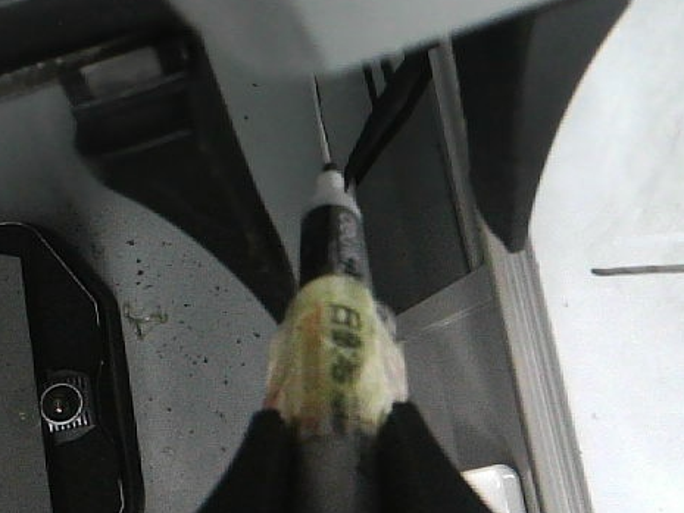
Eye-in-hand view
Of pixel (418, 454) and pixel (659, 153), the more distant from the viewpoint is pixel (659, 153).
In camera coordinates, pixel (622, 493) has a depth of 10.3 in.
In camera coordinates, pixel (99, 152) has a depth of 4.7 in.
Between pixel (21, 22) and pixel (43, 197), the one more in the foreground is pixel (21, 22).
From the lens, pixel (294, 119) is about 47.3 in away.
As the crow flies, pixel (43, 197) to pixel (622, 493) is 39.9 in.
